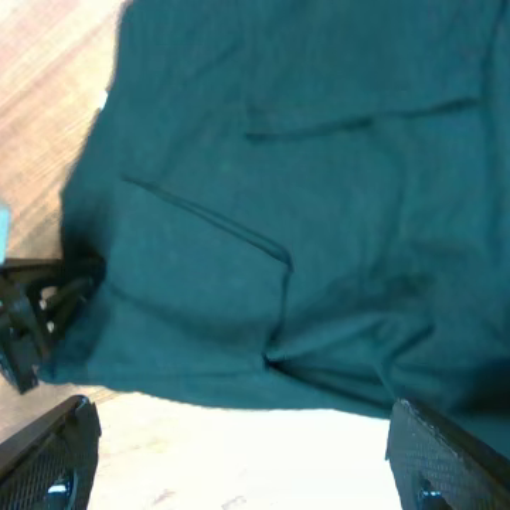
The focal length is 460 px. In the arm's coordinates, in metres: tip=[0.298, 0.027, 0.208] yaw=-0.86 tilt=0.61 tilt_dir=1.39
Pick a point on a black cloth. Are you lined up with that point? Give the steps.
Black cloth: pixel (383, 189)
Spot straight below the gripper: (376, 321)
Error right in the image ≈ 0.002 m
Error up in the image ≈ 0.083 m
Image right, in the arm's axes = (cos(yaw), sin(yaw)) = (cos(-0.86), sin(-0.86)) = (0.652, -0.758)
Image up, in the arm's axes = (-sin(yaw), cos(yaw)) = (0.758, 0.652)
Move = error right × image right + error up × image up = 0.002 × (0.652, -0.758) + 0.083 × (0.758, 0.652) = (0.064, 0.053) m
New position = tip + move = (0.298, 0.027) + (0.064, 0.053) = (0.362, 0.080) m
Length of the move = √(0.064² + 0.053²) = 0.083 m
Lined up (within 0.02 m)? 0.083 ≥ 0.02, so no
